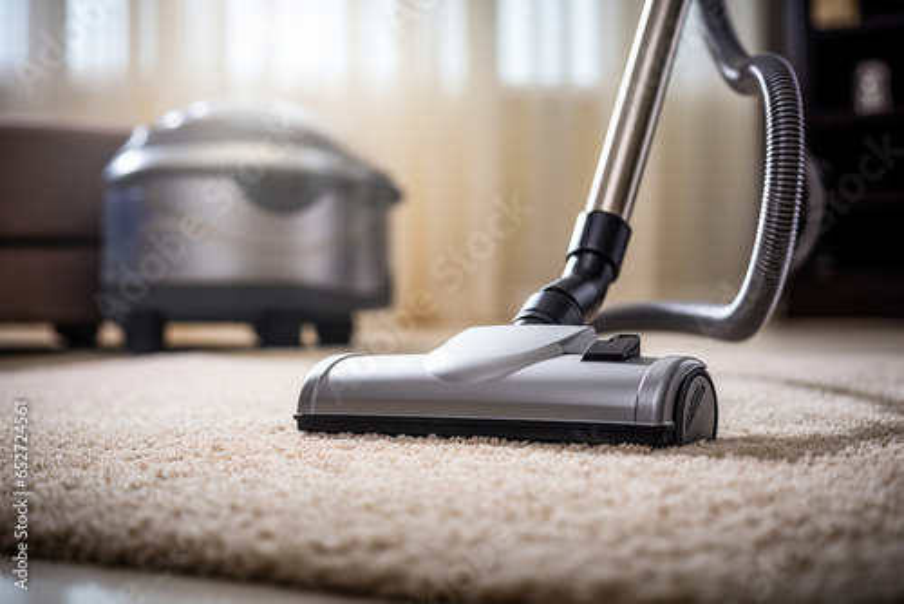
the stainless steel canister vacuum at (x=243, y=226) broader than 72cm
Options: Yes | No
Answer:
No
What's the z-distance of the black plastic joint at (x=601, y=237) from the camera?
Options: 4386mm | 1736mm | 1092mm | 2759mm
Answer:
1092mm
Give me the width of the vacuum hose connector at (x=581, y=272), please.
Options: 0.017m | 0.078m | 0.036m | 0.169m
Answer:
0.036m
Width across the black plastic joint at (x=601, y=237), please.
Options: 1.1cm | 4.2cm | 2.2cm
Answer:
4.2cm
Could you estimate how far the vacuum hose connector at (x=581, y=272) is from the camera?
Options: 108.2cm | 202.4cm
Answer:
108.2cm
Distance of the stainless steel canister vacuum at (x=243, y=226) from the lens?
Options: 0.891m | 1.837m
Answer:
1.837m
